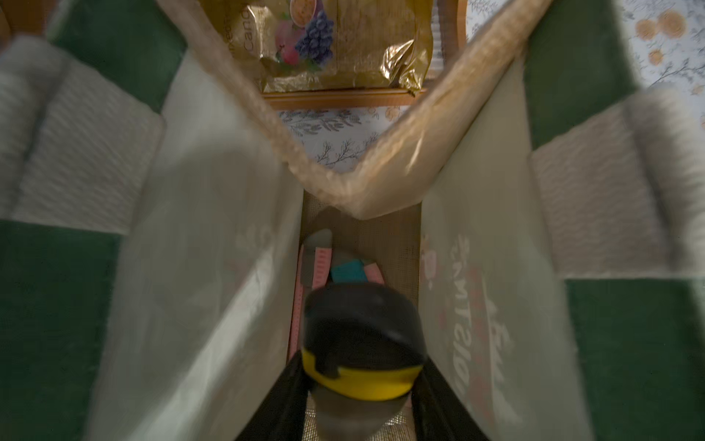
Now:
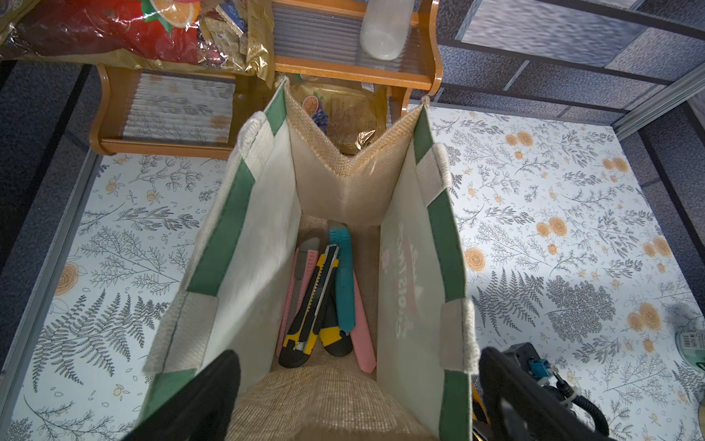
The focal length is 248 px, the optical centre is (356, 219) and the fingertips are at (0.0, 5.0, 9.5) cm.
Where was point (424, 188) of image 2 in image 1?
[560, 221]
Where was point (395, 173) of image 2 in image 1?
[457, 135]
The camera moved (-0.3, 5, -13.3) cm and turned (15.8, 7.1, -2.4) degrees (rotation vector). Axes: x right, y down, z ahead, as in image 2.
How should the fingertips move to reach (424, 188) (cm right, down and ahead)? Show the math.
In image 1: (560, 221)
Lens distortion: small
With the camera's turn undone = (560, 221) rotated by (-15.8, -7.1, 2.4) degrees = (519, 296)
Disparity in y = 296 - 188 = 108 px
Pixels from centre = 296 - 219 = 77 px
Depth = (focal length · move down - pixels from centre · move ahead) / disparity = (248 · 5 - 77 · (-13.3)) / 108 = (1240 - (-1024.1)) / 108 = 2264.1 / 108 = 21.0 cm
Right of the camera ≈ 5.7 cm
Down from the camera ≈ -2.4 cm
Offset = (right, down, depth) - fingertips = (5.7, -2.4, 21.0) - (0.0, 5.0, 9.5) = (5.7, -7.4, 11.5) cm
Is that point where the fingertips would close? no
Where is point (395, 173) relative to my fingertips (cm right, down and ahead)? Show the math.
In image 1: (457, 135)
Lens distortion: small
With the camera's turn undone = (457, 135) rotated by (-15.8, -7.1, 2.4) degrees = (420, 212)
Disparity in y = 212 - 173 = 39 px
Pixels from centre = 212 - 219 = -7 px
Depth = (focal length · move down - pixels from centre · move ahead) / disparity = (248 · 5 - (-7) · (-13.3)) / 39 = (1240 - 93.1) / 39 = 1146.9 / 39 = 29.4 cm
Right of the camera ≈ 4.6 cm
Down from the camera ≈ -5.1 cm
Offset = (right, down, depth) - fingertips = (4.6, -5.1, 29.4) - (0.0, 5.0, 9.5) = (4.6, -10.1, 19.9) cm
Is that point where the fingertips would close? no
